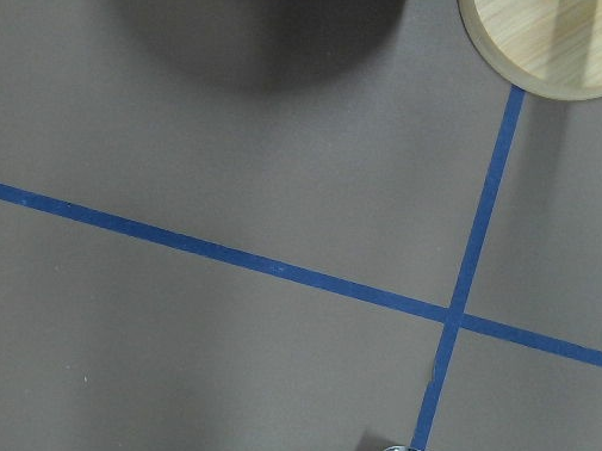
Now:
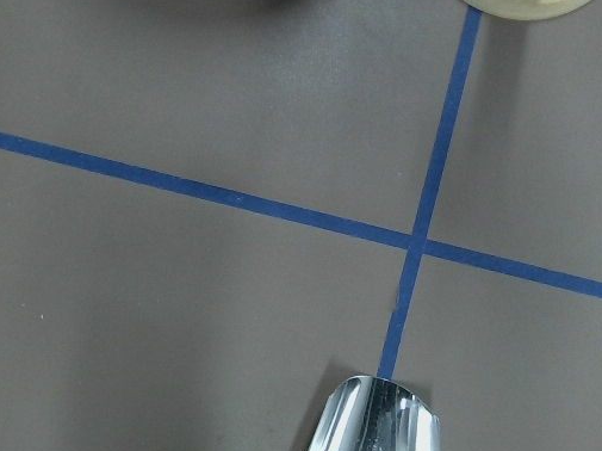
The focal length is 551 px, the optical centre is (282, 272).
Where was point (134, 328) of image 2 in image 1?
[174, 393]
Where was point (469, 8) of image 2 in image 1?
[512, 88]
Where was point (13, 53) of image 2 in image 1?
[65, 120]
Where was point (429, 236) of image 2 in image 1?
[466, 311]
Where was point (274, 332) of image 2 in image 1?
[311, 400]
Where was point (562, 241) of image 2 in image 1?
[596, 319]
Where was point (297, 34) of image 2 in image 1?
[342, 108]
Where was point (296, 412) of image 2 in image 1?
out of view
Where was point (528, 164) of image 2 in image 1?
[566, 242]
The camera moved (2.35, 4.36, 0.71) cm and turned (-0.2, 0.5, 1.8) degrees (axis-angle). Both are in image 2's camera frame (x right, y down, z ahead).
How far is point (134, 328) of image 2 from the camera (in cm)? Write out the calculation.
Same point in image 1: (174, 393)
Lens distortion: small
Corrected for the turn = (174, 393) rotated by (0.2, -0.5, -1.8) degrees = (173, 395)
Disparity in y = 395 − 328 = 67 px
Pixels from centre = 395 − 272 = 123 px
Depth = (focal length × move down − pixels from centre × move ahead) / disparity = (551 × 4.36 − 123 × 0.71) / 67 = (2402.36 − 87.33) / 67 = 2315.03 / 67 = 34.6 cm
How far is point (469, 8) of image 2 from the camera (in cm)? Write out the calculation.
Same point in image 1: (512, 88)
Lens distortion: small
Corrected for the turn = (512, 88) rotated by (0.2, -0.5, -1.8) degrees = (501, 79)
Disparity in y = 79 − 8 = 71 px
Pixels from centre = 79 − 272 = -193 px
Depth = (focal length × move down − pixels from centre × move ahead) / disparity = (551 × 4.36 − (-193) × 0.71) / 71 = (2402.36 − (-137.03)) / 71 = 2539.39 / 71 = 35.8 cm
